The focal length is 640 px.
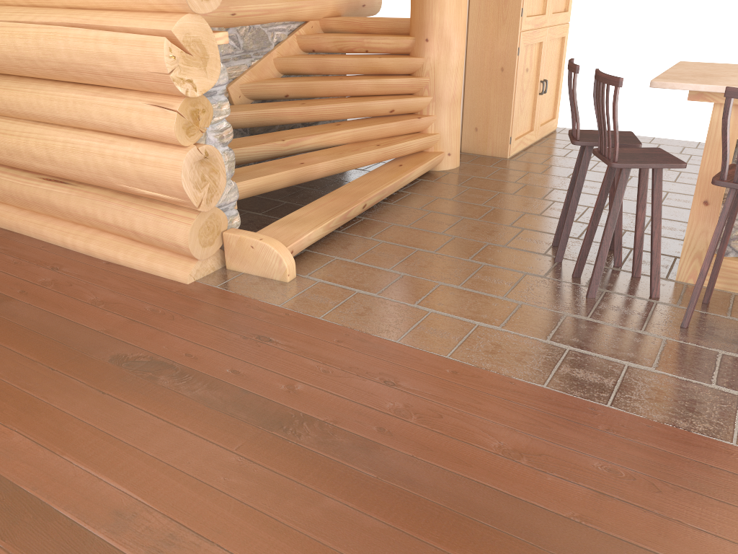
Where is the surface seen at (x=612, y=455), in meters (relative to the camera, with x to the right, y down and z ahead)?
(1.01, 0.74, 2.65)

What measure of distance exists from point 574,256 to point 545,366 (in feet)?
5.09

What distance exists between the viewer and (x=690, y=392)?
3.05 m

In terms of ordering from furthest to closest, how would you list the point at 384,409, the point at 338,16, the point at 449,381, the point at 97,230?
the point at 338,16 > the point at 97,230 > the point at 449,381 > the point at 384,409

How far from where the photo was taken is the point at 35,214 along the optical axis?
4.99 meters

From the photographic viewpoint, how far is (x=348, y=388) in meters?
3.09

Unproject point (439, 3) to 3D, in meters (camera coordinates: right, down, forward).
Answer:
(0.67, -2.58, 6.03)

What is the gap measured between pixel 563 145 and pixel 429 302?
458cm

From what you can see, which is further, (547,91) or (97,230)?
(547,91)

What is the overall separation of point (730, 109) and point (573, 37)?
799 centimetres

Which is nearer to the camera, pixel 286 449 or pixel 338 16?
pixel 286 449

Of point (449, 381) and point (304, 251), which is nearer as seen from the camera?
point (449, 381)

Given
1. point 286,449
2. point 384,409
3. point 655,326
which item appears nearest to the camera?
point 286,449

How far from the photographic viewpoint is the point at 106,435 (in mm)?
2775

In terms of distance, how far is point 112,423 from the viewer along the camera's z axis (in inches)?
112

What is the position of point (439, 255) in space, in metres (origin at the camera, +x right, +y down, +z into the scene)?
(0.50, -0.15, 4.59)

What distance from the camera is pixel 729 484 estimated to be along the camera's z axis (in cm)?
249

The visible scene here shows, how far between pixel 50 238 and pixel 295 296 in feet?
7.01

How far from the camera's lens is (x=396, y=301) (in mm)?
3928

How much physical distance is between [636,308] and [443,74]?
11.2ft

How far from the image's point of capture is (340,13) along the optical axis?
688 centimetres

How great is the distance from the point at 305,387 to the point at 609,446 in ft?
4.58

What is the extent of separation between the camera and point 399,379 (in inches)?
124
